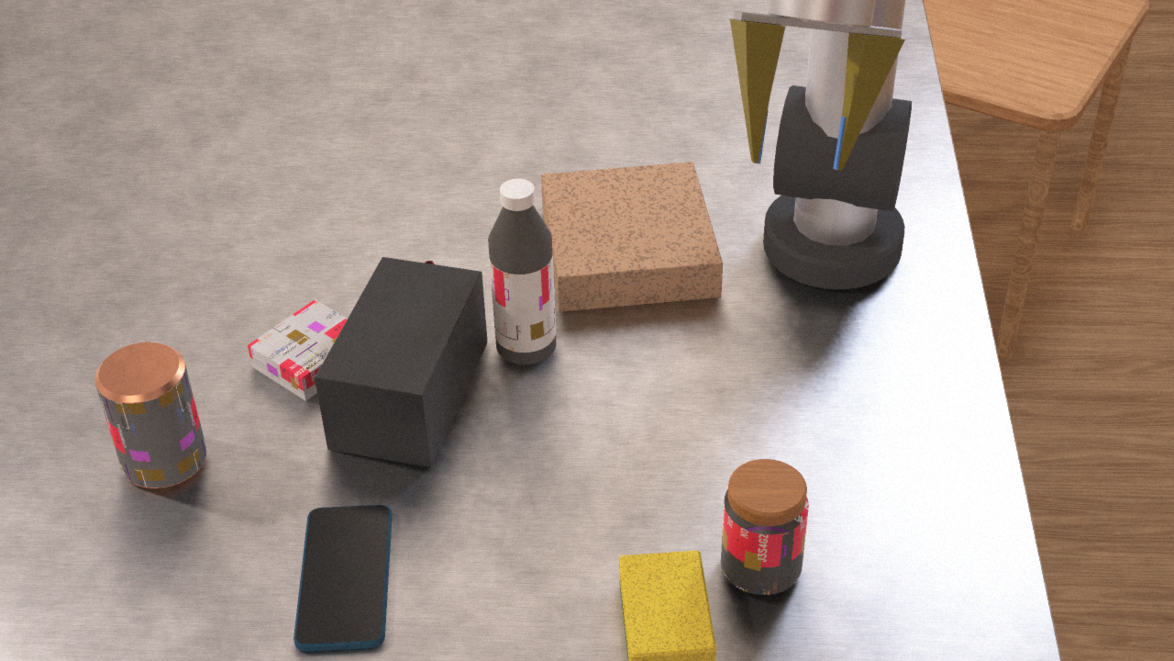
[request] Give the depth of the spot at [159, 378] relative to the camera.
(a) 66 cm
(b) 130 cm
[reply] b
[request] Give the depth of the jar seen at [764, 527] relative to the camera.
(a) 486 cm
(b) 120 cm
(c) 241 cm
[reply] b
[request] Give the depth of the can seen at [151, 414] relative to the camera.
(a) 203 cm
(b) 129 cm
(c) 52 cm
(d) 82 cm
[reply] b
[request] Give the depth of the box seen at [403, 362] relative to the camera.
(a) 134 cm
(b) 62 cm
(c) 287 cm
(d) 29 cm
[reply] a
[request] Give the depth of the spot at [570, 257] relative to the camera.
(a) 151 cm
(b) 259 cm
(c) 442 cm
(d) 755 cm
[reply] a
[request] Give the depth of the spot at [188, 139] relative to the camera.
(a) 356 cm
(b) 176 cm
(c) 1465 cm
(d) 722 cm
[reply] b
